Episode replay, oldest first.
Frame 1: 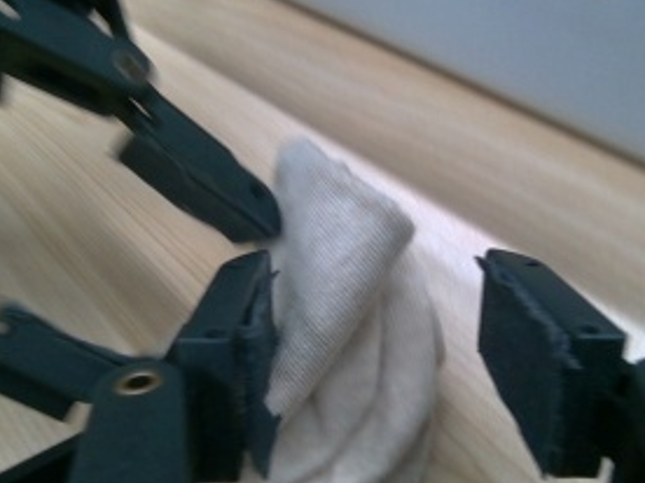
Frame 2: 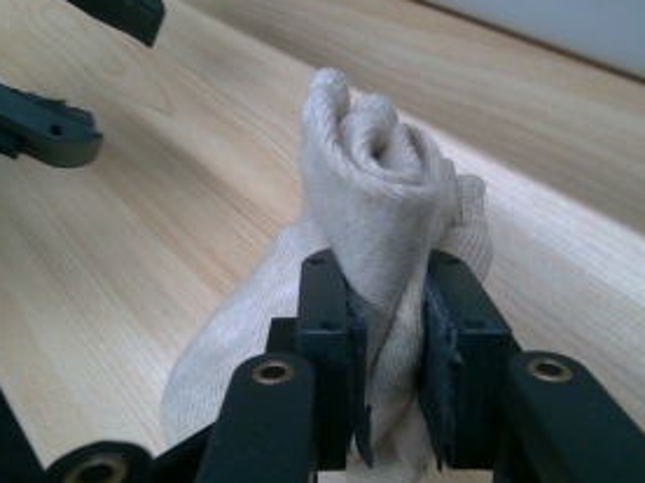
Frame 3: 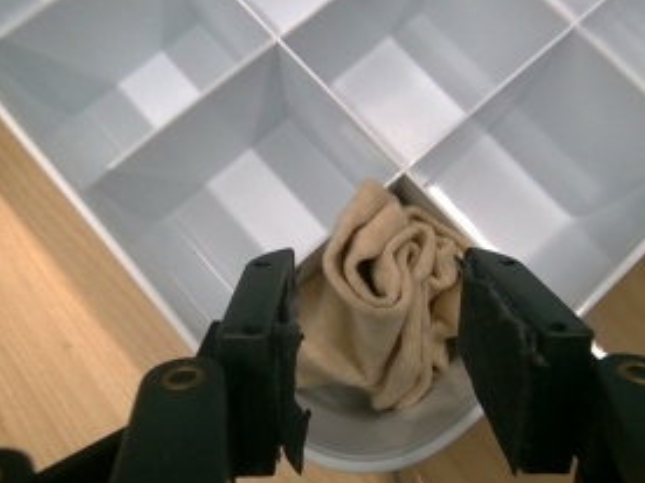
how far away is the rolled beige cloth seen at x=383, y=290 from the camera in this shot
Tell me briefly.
14cm from the camera.
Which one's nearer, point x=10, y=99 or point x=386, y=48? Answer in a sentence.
Pretty sure it's point x=10, y=99.
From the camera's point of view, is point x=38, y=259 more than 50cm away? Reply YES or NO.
NO.
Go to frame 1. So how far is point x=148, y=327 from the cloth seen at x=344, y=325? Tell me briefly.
Roughly 9cm.
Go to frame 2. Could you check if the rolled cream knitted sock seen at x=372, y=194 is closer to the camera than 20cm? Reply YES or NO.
YES.
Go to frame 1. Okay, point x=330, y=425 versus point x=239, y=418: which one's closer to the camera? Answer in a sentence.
I'd say point x=239, y=418.
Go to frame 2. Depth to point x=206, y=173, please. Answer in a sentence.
It's roughly 20cm from the lens.
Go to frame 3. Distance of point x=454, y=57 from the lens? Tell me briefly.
23cm.
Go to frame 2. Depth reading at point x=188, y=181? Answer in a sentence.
That's 21cm.
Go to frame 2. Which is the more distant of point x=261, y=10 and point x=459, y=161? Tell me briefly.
Point x=261, y=10, by depth.
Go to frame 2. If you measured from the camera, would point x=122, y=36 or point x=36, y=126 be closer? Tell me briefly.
Point x=36, y=126.
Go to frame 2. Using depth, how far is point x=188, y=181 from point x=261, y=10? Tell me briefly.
roughly 9cm
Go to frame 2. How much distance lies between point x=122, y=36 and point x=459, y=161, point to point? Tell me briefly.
Roughly 20cm.
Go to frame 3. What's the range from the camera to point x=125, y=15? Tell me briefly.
Looks like 20cm.
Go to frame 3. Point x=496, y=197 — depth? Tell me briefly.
Close to 21cm.
